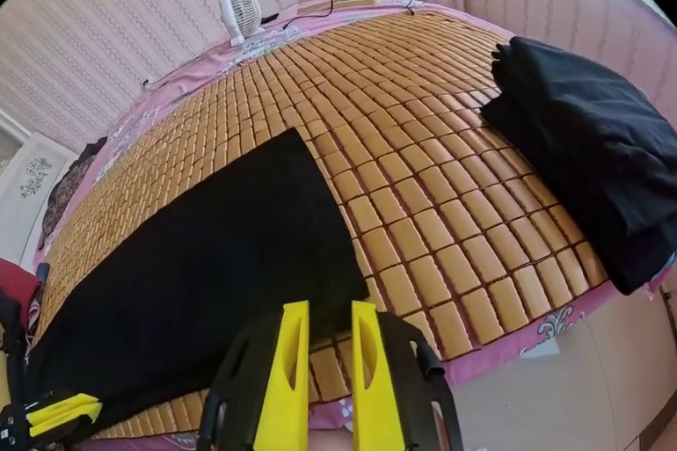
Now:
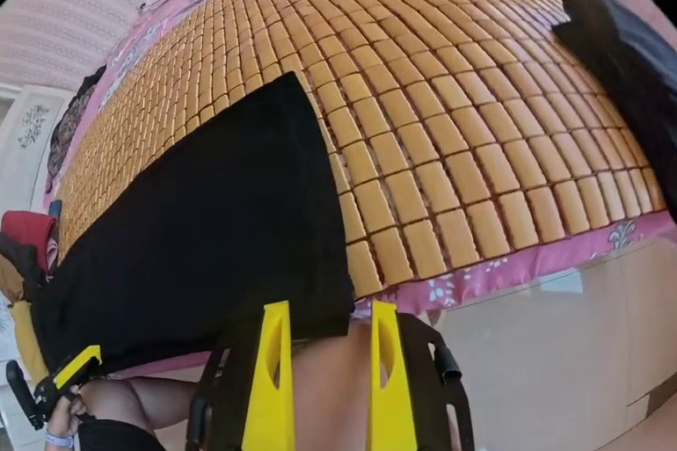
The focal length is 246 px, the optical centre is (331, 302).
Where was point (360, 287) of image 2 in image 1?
hidden
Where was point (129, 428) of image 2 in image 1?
out of view
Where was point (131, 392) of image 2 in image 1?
out of view
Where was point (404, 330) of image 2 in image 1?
on the gripper
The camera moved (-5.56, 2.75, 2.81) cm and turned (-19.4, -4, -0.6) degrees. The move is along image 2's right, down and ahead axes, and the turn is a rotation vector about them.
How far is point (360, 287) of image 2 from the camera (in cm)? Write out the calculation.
Same point in image 1: hidden, so can't triangulate
Estimated depth ~ 18.2 cm
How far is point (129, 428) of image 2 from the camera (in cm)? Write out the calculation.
Same point in image 1: out of view, so can't triangulate
Estimated depth ~ 39.7 cm
